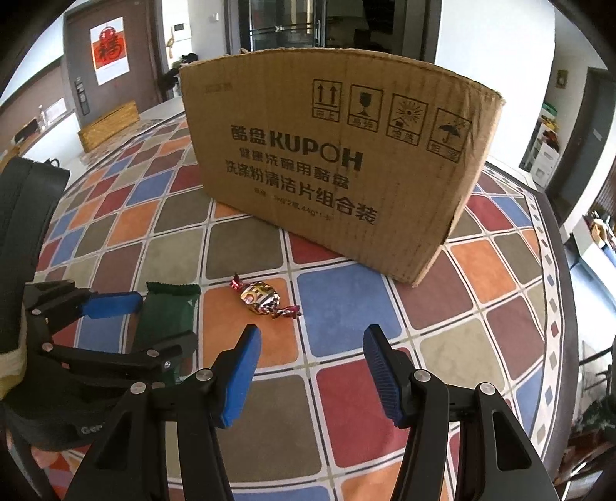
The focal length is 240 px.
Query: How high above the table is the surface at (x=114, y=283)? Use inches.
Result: 0 inches
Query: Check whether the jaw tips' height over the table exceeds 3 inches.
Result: no
